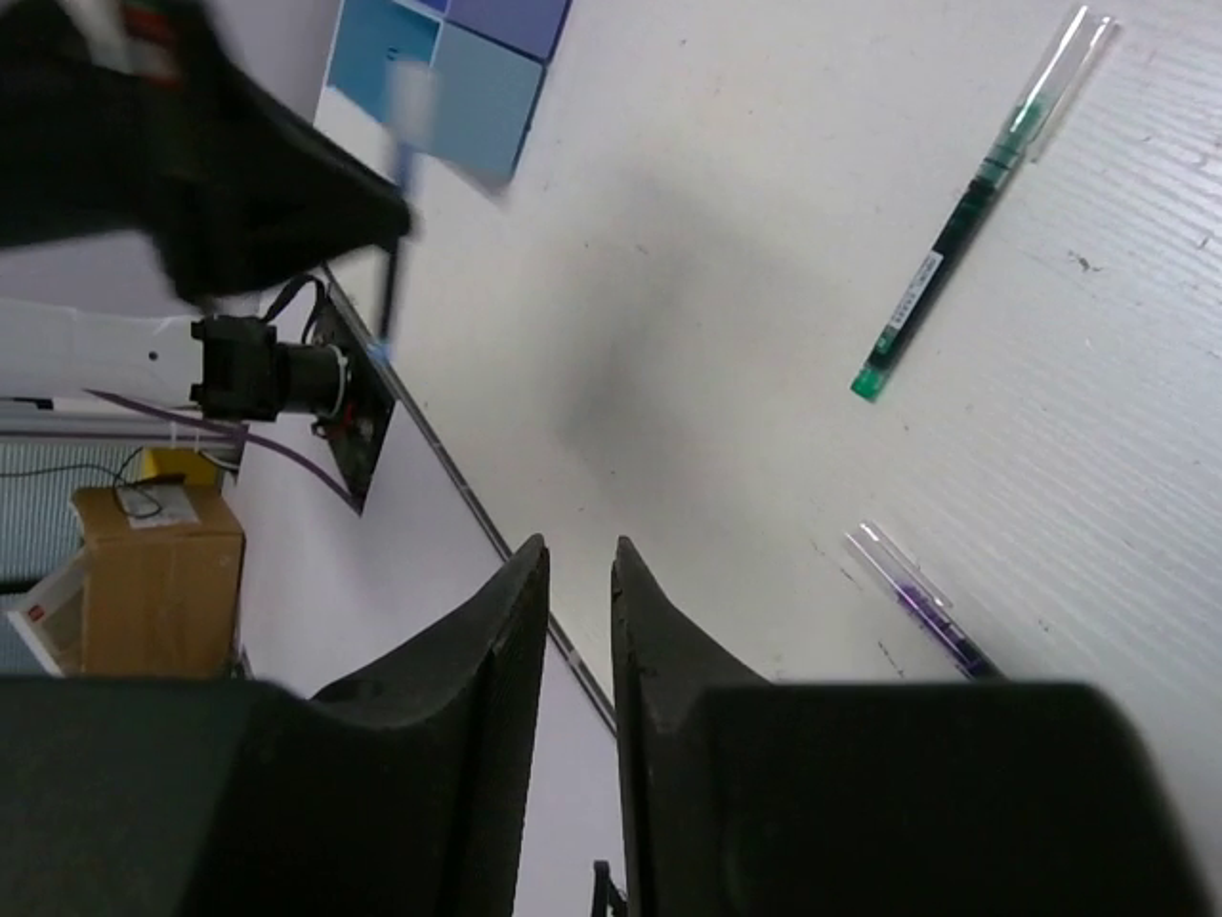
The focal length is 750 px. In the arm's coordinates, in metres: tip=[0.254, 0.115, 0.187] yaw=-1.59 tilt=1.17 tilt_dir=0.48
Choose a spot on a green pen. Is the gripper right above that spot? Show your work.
Green pen: at (1041, 106)
Spot straight below the gripper: (967, 537)
Gap right in the picture ~ 0.030 m
Gap up in the picture ~ 0.146 m
Picture right, in the arm's axes = (cos(yaw), sin(yaw)) = (cos(-1.59), sin(-1.59)) = (-0.019, -1.000)
Picture up, in the arm's axes = (-sin(yaw), cos(yaw)) = (1.000, -0.019)
Move = gap right * picture right + gap up * picture up = 0.030 * (-0.019, -1.000) + 0.146 * (1.000, -0.019) = (0.145, -0.033) m
New position = tip + move = (0.254, 0.115) + (0.145, -0.033) = (0.399, 0.082) m
Length of the move = sqrt(0.145**2 + (-0.033)**2) = 0.149 m
Lined up (within 0.02 m)? 0.149 >= 0.02, so no
